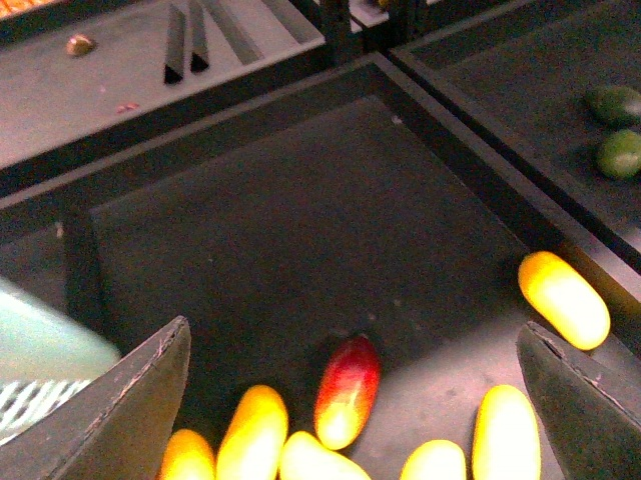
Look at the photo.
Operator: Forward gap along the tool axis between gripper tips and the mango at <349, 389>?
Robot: around 8.0 inches
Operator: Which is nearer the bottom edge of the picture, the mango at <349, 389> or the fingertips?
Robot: the mango at <349, 389>
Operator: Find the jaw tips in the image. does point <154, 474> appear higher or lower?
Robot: lower
